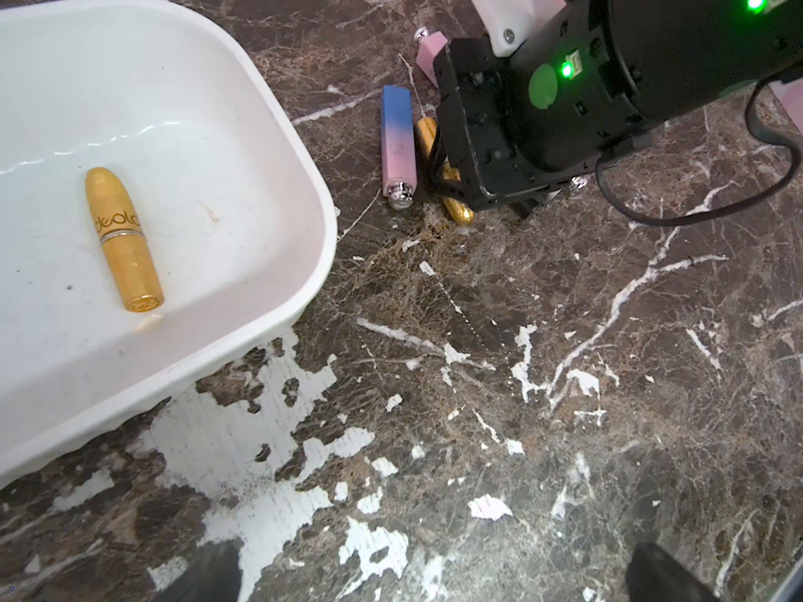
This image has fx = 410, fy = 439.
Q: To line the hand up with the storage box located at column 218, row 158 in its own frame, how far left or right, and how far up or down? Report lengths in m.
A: It's 0.131 metres to the left and 0.064 metres up.
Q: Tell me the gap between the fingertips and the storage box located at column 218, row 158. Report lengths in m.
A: The storage box located at column 218, row 158 is 0.248 metres away.
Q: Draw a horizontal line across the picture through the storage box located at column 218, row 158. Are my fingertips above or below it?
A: In the picture, the fingertips are below the storage box located at column 218, row 158.
